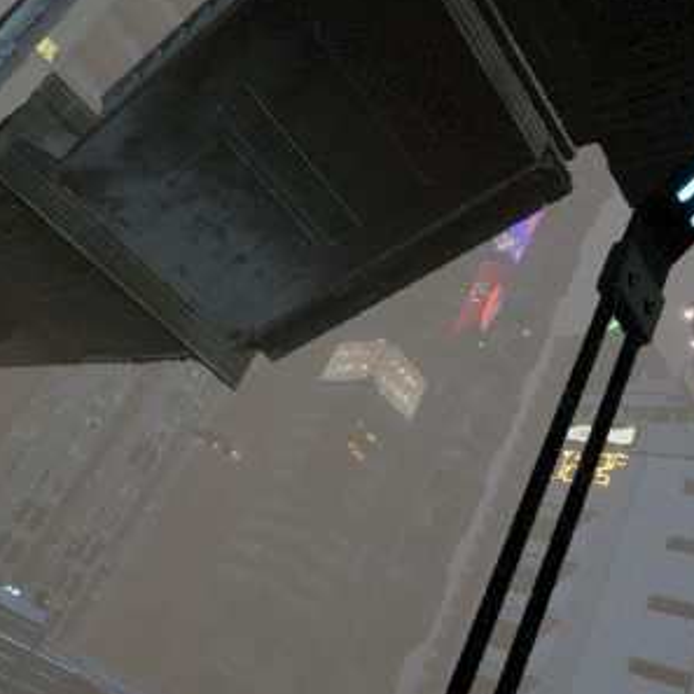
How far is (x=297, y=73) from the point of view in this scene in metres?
10.2

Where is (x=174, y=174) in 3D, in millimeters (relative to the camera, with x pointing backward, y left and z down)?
(-11120, 2629, -2561)

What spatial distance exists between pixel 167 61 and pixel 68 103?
1.97 m

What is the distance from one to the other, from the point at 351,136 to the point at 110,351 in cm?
793

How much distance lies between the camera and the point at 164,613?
248ft

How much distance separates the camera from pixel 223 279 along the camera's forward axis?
12384mm

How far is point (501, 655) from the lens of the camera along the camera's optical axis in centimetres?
7352

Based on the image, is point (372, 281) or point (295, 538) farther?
point (295, 538)

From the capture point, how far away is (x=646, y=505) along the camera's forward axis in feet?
247

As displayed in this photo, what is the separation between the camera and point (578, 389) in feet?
11.7

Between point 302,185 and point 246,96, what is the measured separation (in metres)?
1.55

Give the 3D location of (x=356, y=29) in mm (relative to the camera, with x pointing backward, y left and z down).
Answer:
(-9922, -56, -4045)

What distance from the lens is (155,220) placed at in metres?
11.6

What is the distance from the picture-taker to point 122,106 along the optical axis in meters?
10.6

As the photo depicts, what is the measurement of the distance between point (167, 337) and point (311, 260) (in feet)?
11.5

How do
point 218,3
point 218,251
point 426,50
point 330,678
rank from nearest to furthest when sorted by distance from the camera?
point 426,50, point 218,3, point 218,251, point 330,678

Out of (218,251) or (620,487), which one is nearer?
(218,251)

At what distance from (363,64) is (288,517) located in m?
72.0

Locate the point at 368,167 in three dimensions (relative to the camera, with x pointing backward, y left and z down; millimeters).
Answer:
(-11176, -239, -2597)

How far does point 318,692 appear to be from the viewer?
74.4 metres

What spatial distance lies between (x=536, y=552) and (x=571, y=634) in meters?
9.68

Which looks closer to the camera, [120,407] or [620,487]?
[120,407]

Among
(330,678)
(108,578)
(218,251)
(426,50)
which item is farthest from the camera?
(330,678)
